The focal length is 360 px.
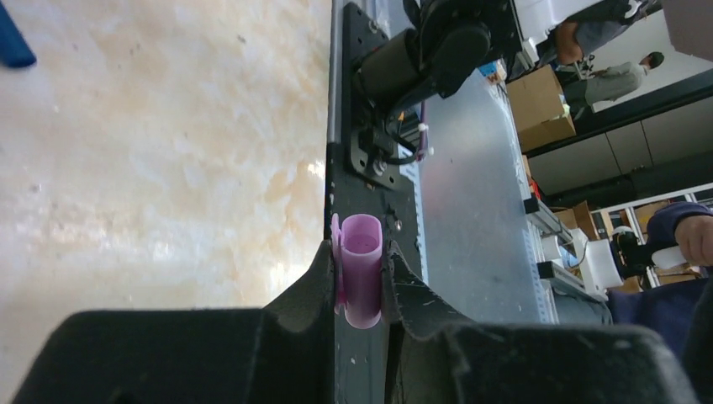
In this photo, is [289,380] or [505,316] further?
[505,316]

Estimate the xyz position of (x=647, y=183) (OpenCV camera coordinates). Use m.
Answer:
(2.864, -0.182, 3.606)

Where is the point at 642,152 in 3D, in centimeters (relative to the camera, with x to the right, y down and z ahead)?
(286.6, -50.3, 367.3)

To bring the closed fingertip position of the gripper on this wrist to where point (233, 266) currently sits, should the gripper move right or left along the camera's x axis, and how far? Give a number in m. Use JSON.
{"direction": "left", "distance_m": 0.070}

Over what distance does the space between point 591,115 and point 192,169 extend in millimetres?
4288

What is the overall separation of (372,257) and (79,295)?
4.65 inches

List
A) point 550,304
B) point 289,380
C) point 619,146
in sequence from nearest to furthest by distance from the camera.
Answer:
point 289,380 → point 550,304 → point 619,146

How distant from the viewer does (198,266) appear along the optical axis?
182 millimetres

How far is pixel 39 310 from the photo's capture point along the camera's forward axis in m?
0.131

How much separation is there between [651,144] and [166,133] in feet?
15.020

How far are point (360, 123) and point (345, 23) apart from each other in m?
0.117

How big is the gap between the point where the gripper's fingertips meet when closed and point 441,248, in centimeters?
25.4

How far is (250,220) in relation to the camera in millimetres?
214

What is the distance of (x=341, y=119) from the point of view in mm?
311

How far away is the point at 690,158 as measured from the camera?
3.537 m

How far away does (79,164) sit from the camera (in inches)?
6.04

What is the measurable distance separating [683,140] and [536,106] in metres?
1.487

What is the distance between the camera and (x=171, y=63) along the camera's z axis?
20.2 centimetres

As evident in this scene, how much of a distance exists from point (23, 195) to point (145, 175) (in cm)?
4.6

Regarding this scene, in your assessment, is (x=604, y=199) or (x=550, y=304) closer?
(x=550, y=304)

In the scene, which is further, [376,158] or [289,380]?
[376,158]

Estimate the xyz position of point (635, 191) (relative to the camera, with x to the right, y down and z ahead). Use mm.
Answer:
(2760, -106, 3638)

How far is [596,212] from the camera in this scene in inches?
128.09

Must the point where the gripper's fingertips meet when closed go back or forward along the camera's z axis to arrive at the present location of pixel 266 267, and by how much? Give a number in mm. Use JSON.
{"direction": "forward", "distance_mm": 64}

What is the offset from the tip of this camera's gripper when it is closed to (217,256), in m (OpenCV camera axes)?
(-0.077, 0.009, 0.042)

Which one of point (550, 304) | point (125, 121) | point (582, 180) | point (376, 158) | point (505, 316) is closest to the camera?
point (125, 121)

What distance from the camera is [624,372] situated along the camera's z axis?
3.1 centimetres
